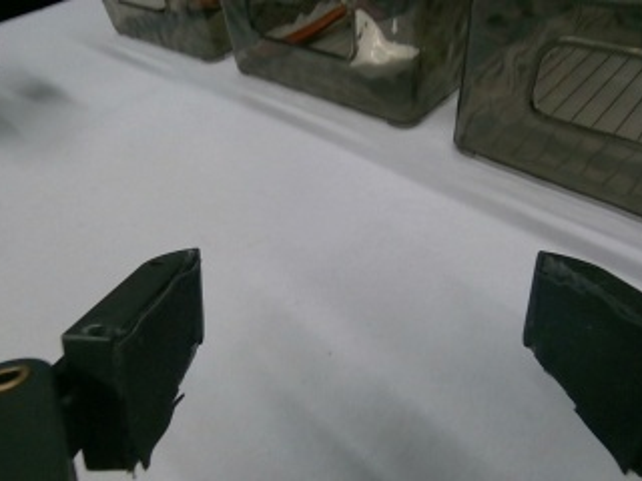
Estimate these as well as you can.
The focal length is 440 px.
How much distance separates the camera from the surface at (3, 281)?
195 millimeters
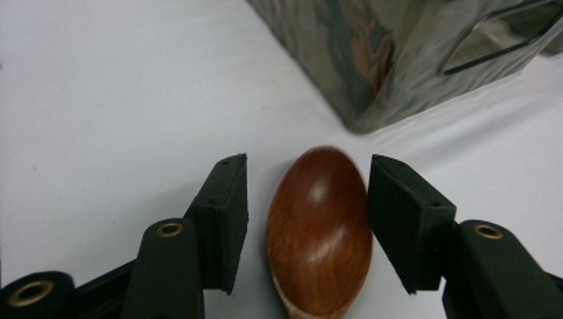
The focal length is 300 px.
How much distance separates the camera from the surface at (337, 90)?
157 millimeters
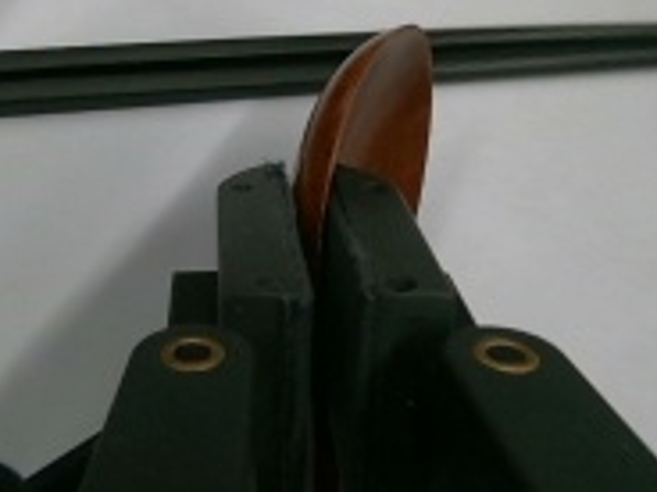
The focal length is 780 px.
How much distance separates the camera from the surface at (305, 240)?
96 millimeters
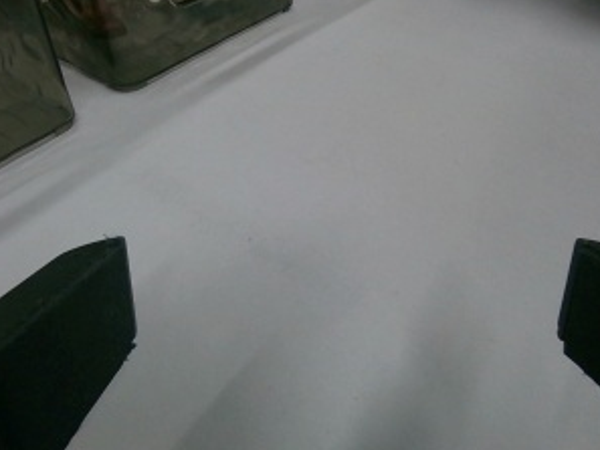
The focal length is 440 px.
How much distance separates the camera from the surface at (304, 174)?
190 millimeters
